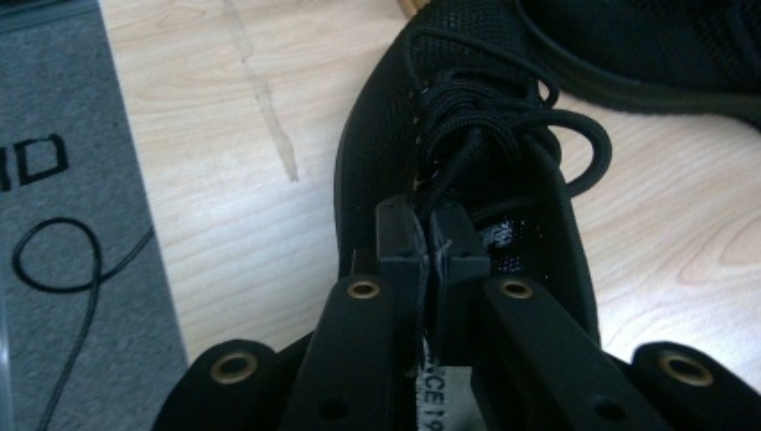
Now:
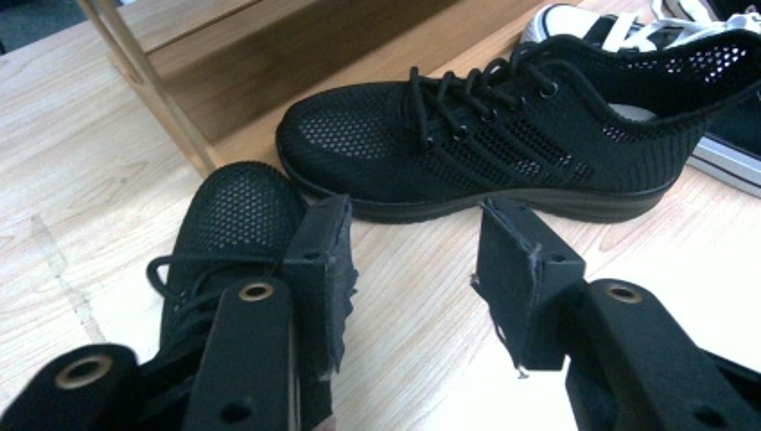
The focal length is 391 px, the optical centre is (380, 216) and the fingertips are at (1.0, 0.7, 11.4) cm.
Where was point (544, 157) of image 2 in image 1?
out of view
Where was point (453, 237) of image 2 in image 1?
[665, 140]
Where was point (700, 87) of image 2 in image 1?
out of view
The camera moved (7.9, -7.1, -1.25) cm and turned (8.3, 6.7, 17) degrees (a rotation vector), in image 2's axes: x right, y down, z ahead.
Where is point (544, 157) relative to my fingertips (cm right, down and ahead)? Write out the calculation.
Same point in image 1: out of view, so can't triangulate
Depth by eye ~ 22.4 cm
Right of the camera = (x - centre x) * depth / focal length = (544 - 380) * 22.4 / 391 = 9.4 cm
Down from the camera = (y - centre y) * depth / focal length = (157 - 216) * 22.4 / 391 = -3.4 cm
Offset = (right, down, depth) - fingertips = (9.4, -3.4, 22.4) - (1.0, 0.7, 11.4) = (8.4, -4.1, 11.0) cm
Is that point where the fingertips would close? no
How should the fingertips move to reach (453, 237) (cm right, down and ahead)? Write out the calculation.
Same point in image 1: (665, 140)
Lens distortion: small
With the camera's turn undone = (665, 140) rotated by (-8.3, -6.7, -17) degrees = (571, 134)
Parallax in x = 571 - 453 = 118 px
Pixels from centre = 571 - 380 = 191 px
Depth = (focal length * move right - pixels from centre * move ahead) / parallax = (391 * 7.9 - 191 * (-1.25)) / 118 = (3088.9 - (-238.75)) / 118 = 3327.65 / 118 = 28.2 cm
Right of the camera = (x - centre x) * depth / focal length = (453 - 380) * 28.2 / 391 = 5.3 cm
Down from the camera = (y - centre y) * depth / focal length = (237 - 216) * 28.2 / 391 = 1.5 cm
Offset = (right, down, depth) - fingertips = (5.3, 1.5, 28.2) - (1.0, 0.7, 11.4) = (4.3, 0.8, 16.8) cm
Is that point where the fingertips would close? no
